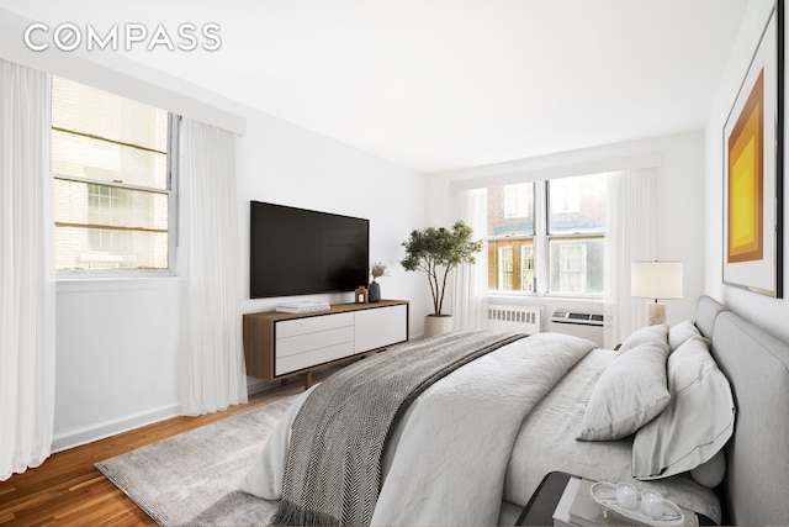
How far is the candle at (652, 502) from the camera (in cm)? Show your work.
Opposite edges: (652, 489), (652, 518)
Physical size ≈ 6.2 cm
Size in the image = 518 - 489 = 29 px
Focal length ≈ 410 px
Distance = focal length * physical size / size in the image = 410 * 6.2 / 29 = 87.7 cm
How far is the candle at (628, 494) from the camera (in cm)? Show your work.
Opposite edges: (626, 482), (626, 509)
Physical size ≈ 5.9 cm
Size in the image = 509 - 482 = 27 px
Distance = focal length * physical size / size in the image = 410 * 5.9 / 27 = 89.6 cm
